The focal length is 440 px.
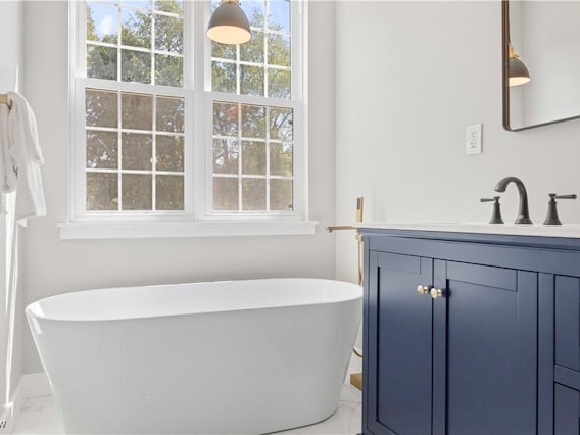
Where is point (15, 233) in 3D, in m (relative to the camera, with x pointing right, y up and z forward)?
(-1.41, -0.08, 2.19)

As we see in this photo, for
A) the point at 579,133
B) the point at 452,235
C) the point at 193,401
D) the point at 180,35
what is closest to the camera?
the point at 452,235

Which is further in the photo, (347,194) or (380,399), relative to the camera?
(347,194)

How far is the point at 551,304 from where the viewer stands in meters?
1.02

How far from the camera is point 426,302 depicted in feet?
4.55

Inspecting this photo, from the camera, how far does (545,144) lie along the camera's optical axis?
1.68 meters

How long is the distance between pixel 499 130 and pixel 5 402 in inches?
99.6

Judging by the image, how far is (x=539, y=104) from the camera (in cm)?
168

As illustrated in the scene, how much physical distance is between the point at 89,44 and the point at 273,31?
1.26 m

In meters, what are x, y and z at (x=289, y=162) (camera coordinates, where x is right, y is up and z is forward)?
(-0.01, 0.40, 3.20)

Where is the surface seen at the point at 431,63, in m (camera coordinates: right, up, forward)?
(0.73, 0.79, 2.26)

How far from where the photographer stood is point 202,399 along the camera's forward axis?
190 centimetres

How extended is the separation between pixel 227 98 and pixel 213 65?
242mm

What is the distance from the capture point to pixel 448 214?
2140 mm

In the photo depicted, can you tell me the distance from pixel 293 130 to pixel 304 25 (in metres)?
0.77

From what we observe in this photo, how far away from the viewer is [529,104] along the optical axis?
68.1 inches

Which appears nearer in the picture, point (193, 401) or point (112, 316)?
point (193, 401)

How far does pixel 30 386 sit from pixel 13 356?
342 millimetres

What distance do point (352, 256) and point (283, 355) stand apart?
1.13 m

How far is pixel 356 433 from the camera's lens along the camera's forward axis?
6.80 feet

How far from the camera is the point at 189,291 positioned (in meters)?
2.63

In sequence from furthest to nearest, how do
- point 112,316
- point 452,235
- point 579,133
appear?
point 112,316, point 579,133, point 452,235

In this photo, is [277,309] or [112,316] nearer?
[277,309]
